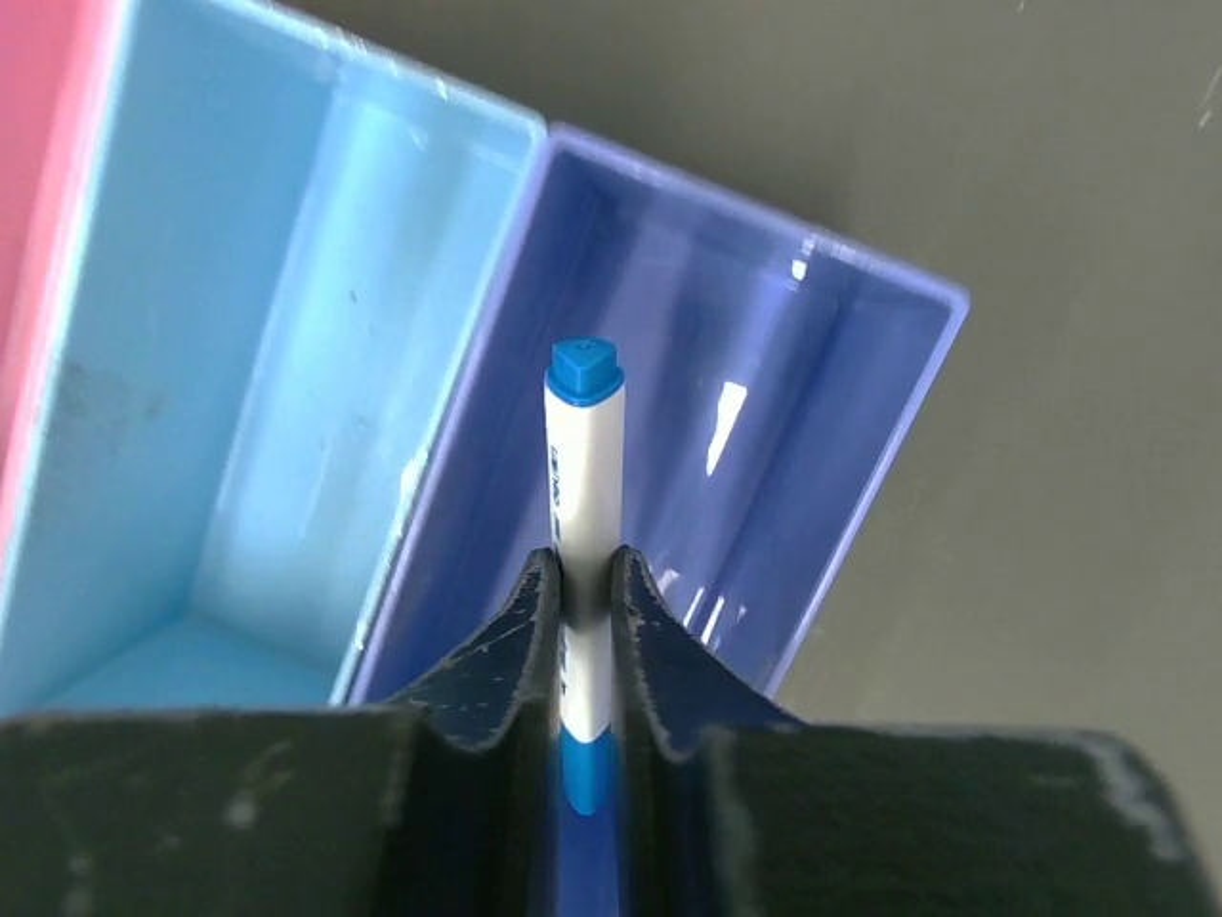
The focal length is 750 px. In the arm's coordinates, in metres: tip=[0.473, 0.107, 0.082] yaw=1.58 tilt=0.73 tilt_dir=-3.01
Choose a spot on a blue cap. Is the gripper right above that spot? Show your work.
Blue cap: at (583, 373)
Spot straight below the gripper: (615, 509)
Gap right in the picture ≈ 0.002 m
Gap up in the picture ≈ 0.039 m
Picture right, in the arm's axes = (cos(yaw), sin(yaw)) = (cos(1.58), sin(1.58)) = (-0.009, 1.000)
Picture up, in the arm's axes = (-sin(yaw), cos(yaw)) = (-1.000, -0.009)
Move = gap right × picture right + gap up × picture up = 0.002 × (-0.009, 1.000) + 0.039 × (-1.000, -0.009) = (-0.039, 0.002) m
Goal = tip + move = (0.473, 0.107) + (-0.039, 0.002) = (0.434, 0.109) m
Distance to move = √((-0.039)² + 0.002²) = 0.039 m
Lined up (within 0.02 m)? 0.039 ≥ 0.02, so no
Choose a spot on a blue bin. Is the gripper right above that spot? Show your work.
Blue bin: at (302, 205)
Spot straight below the gripper: (615, 509)
Gap right in the picture ≈ -0.083 m
Gap up in the picture ≈ 0.080 m
Picture right, in the arm's axes = (cos(yaw), sin(yaw)) = (cos(1.58), sin(1.58)) = (-0.009, 1.000)
Picture up, in the arm's axes = (-sin(yaw), cos(yaw)) = (-1.000, -0.009)
Move = gap right × picture right + gap up × picture up = -0.083 × (-0.009, 1.000) + 0.080 × (-1.000, -0.009) = (-0.079, -0.084) m
Goal = tip + move = (0.473, 0.107) + (-0.079, -0.084) = (0.394, 0.023) m
Distance to move = √((-0.079)² + (-0.084)²) = 0.115 m
Lined up (within 0.02 m)? 0.115 ≥ 0.02, so no
